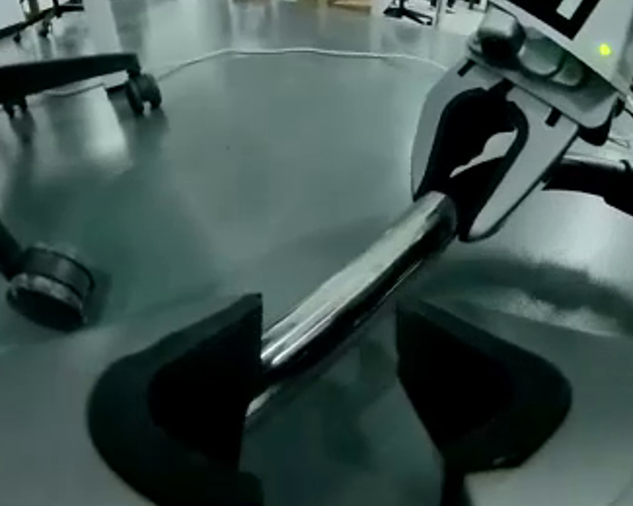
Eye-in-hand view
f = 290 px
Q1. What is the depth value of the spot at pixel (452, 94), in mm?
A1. Somewhere near 169 millimeters.

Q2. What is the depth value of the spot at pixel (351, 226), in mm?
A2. Somewhere near 275 millimeters.

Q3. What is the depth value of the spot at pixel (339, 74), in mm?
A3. Somewhere near 528 millimeters.

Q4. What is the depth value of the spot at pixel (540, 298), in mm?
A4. Somewhere near 226 millimeters.

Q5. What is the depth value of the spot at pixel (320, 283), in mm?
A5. Somewhere near 238 millimeters.

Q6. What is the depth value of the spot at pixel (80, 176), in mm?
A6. Somewhere near 319 millimeters.

